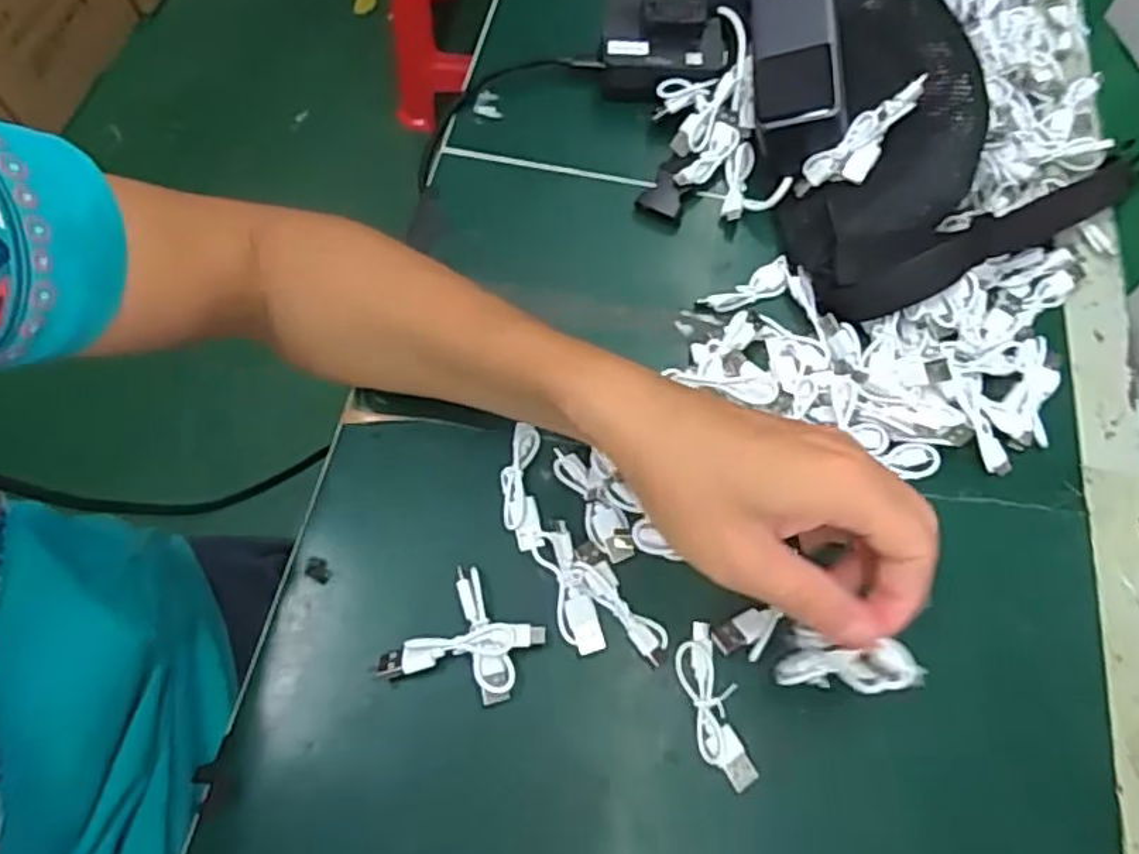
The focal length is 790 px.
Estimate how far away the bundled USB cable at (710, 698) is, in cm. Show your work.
Edges: (692, 626), (745, 791)
True span ~ 8.2 cm
Apparent span = sqrt((745 - 692)**2 + (791 - 626)**2) = 173 px
Depth = focal length * true span / apparent span = 790 * 8.2 / 173 = 37.4 cm
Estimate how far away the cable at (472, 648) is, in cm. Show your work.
Edges: (379, 661), (546, 638)
True span ~ 7.7 cm
Apparent span = sqrt((546 - 379)**2 + (661 - 638)**2) = 169 px
Depth = focal length * true span / apparent span = 790 * 7.7 / 169 = 36.0 cm
